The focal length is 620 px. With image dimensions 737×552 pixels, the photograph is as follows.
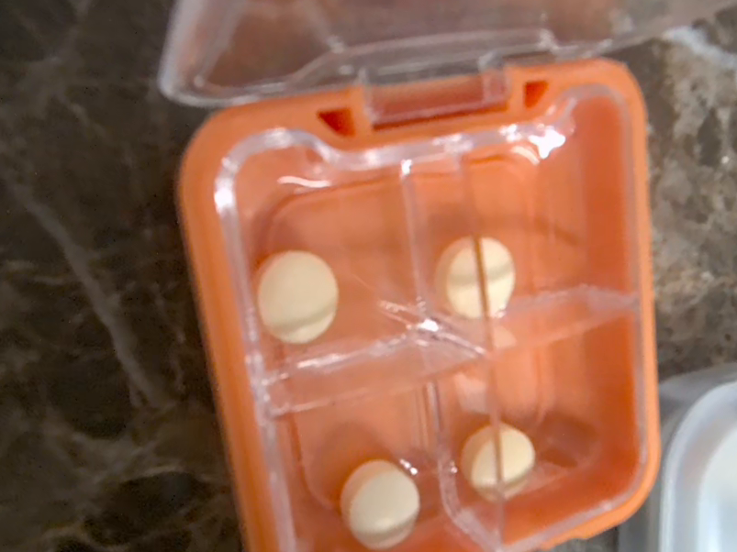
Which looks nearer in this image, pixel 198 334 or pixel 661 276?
pixel 198 334

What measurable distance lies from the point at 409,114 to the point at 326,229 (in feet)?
0.057

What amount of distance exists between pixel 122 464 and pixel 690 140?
0.113m

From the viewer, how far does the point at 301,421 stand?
0.276 ft

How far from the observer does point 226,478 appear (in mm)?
89

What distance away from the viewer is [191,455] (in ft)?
0.284

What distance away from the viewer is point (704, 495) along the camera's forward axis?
109 millimetres

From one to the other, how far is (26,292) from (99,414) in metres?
0.018

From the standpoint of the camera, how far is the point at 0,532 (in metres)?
0.077

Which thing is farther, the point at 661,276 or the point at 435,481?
the point at 661,276

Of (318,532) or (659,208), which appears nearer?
(318,532)

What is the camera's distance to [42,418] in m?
0.078

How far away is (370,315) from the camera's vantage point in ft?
0.281

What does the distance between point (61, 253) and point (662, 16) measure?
0.349 ft

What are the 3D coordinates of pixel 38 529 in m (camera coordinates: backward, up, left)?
(-0.079, -0.032, 0.044)

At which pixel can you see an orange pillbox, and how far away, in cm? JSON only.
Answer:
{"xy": [413, 357], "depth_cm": 8.7}

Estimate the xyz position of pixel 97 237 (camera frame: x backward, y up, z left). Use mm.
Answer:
(-78, 5, 35)

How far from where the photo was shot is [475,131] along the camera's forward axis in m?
0.083
